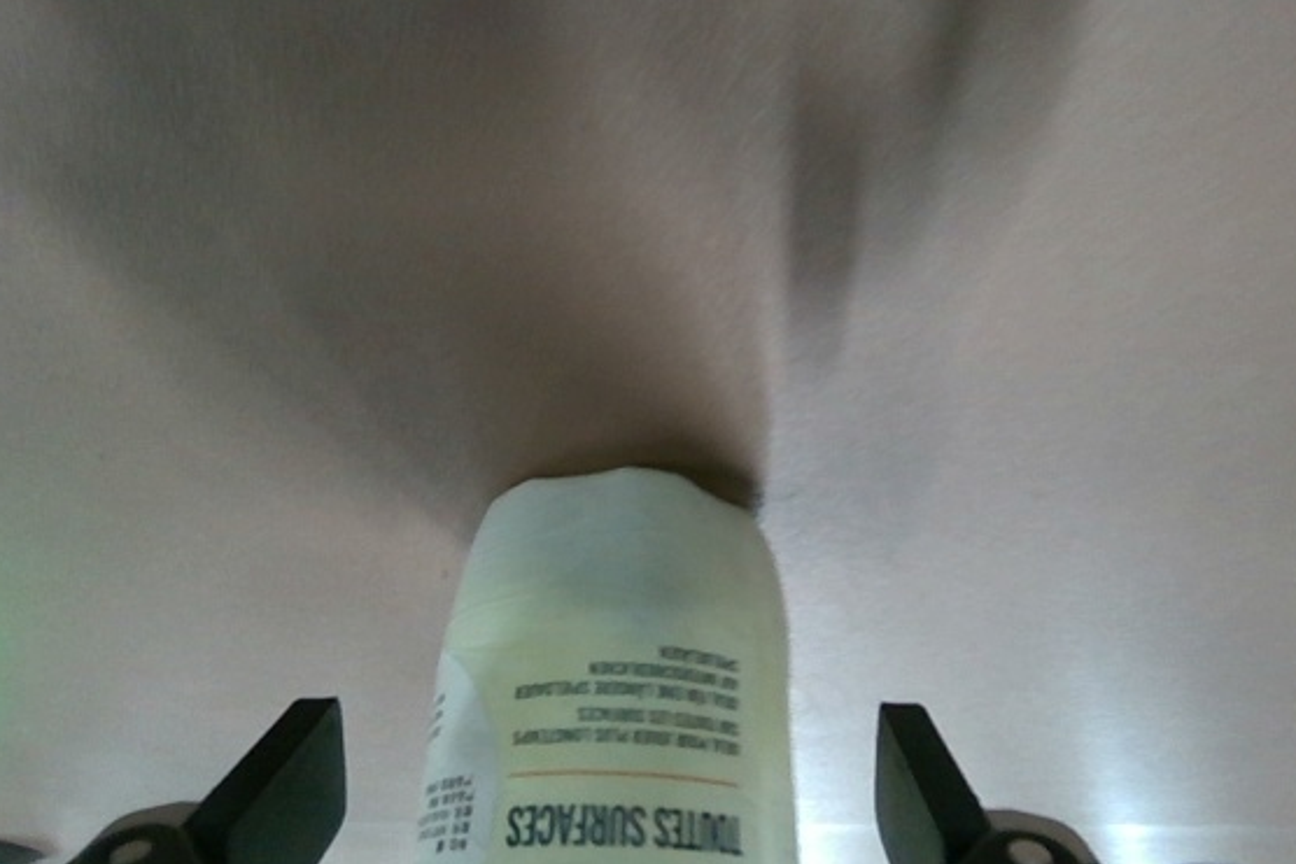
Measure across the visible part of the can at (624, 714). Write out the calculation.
Actual span: about 6.7 cm
Endpoints: (430, 714), (789, 714)
Apparent span = 789 - 430 = 359 px
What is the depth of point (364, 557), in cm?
23.1
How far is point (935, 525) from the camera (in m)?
0.21
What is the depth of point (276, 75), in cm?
11.6
